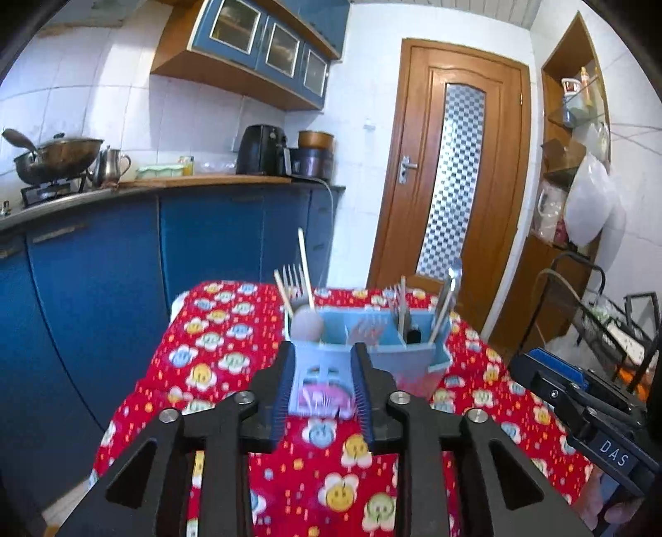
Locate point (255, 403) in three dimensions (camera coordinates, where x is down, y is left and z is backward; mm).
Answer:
(38, 22, -72)

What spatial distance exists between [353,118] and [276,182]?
0.87 meters

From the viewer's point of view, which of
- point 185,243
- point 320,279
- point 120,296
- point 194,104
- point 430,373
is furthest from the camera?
point 320,279

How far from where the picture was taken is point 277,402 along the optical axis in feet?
0.25

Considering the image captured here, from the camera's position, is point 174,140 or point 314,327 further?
point 174,140

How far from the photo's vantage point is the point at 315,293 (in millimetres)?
540

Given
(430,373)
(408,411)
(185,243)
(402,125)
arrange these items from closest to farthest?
(408,411) < (430,373) < (185,243) < (402,125)

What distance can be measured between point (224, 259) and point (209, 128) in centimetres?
79.9

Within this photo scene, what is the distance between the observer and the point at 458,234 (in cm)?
138.6

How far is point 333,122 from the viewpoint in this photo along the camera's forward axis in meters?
1.46

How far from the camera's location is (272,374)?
9.1 cm

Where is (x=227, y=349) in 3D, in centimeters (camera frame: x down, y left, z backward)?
(9.4, 13.8, -33.4)

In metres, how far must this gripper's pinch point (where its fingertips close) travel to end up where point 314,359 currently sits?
0.10

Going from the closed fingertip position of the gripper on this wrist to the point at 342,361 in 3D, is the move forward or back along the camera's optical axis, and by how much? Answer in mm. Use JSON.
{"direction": "forward", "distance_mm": 92}

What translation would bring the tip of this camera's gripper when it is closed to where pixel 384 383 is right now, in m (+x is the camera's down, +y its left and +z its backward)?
(0.001, -0.022, 0.045)

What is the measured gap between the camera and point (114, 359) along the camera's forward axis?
1.651ft

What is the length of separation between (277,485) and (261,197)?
0.93 meters

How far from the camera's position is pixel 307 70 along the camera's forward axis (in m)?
1.12

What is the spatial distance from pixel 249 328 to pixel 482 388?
0.38 m

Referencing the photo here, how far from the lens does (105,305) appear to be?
0.46 metres

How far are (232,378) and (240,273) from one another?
2.320 feet

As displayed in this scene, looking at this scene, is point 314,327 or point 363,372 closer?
point 363,372

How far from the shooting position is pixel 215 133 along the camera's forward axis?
110.8 cm

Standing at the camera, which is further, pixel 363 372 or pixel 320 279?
pixel 320 279

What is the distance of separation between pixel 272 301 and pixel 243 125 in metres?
1.31

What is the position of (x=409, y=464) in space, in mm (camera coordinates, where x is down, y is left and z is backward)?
(45, -21, -49)

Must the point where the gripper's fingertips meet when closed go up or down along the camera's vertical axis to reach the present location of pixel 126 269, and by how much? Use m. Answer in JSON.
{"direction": "up", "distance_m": 0.068}
